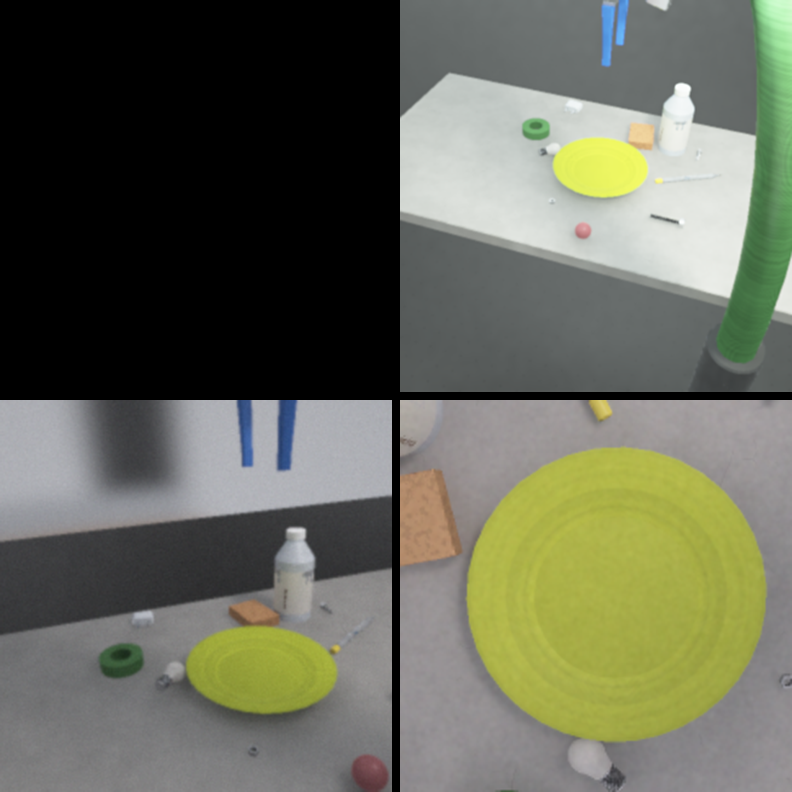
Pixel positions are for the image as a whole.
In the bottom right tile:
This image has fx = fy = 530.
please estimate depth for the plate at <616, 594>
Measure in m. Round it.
Depth: 0.37 metres.
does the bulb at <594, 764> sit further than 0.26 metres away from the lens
Yep.
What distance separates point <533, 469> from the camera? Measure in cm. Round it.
Looks like 36 centimetres.
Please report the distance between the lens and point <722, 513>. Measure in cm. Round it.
Approximately 35 centimetres.
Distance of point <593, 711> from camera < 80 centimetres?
Yep.
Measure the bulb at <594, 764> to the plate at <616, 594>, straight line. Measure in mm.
Somewhere around 123 millimetres.
